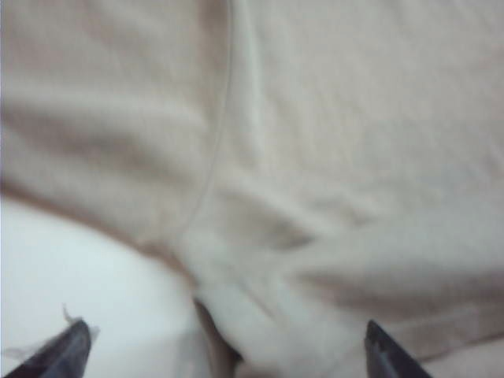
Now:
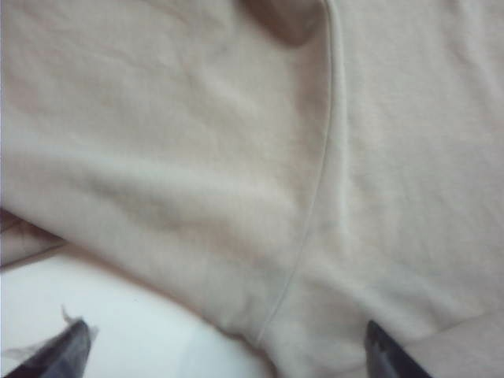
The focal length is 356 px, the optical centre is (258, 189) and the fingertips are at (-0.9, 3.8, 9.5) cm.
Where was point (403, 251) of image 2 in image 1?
[321, 160]
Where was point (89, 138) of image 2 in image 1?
out of view
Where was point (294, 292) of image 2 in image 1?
[206, 205]
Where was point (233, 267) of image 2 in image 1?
[147, 185]
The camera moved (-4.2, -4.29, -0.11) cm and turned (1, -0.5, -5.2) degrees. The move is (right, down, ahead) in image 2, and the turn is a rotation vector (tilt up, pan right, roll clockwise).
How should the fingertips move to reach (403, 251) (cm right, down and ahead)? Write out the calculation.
In image 1: (321, 160)
Lens distortion: small
Corrected for the turn = (321, 160) rotated by (-1, 0.5, 5.2) degrees = (326, 172)
Disparity in y = 172 - 251 = -79 px
Pixels from centre = 172 - 189 = -17 px
Depth = (focal length × move down - pixels from centre × move ahead) / disparity = (356 × (-4.29) - (-17) × (-0.11)) / (-79) = (-1527.24 - 1.87) / (-79) = -1529.11 / (-79) = 19.4 cm
Right of the camera = (x - centre x) × depth / focal length = (403 - 258) × 19.4 / 356 = 7.9 cm
Down from the camera = (y - centre y) × depth / focal length = (251 - 189) × 19.4 / 356 = 3.4 cm
Offset = (right, down, depth) - fingertips = (7.9, 3.4, 19.4) - (-0.9, 3.8, 9.5) = (8.8, -0.4, 9.9) cm
Between the fingers? no
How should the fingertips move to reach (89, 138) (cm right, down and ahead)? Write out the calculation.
In image 1: out of view, so can't triangulate
Depth by eye ≈ 17.6 cm
Right of the camera = (x - centre x) × depth / focal length = (89 - 258) × 17.6 / 356 = -8.4 cm
Down from the camera = (y - centre y) × depth / focal length = (138 - 189) × 17.6 / 356 = -2.5 cm
Offset = (right, down, depth) - fingertips = (-8.4, -2.5, 17.6) - (-0.9, 3.8, 9.5) = (-7.5, -6.3, 8.1) cm
Between the fingers? no
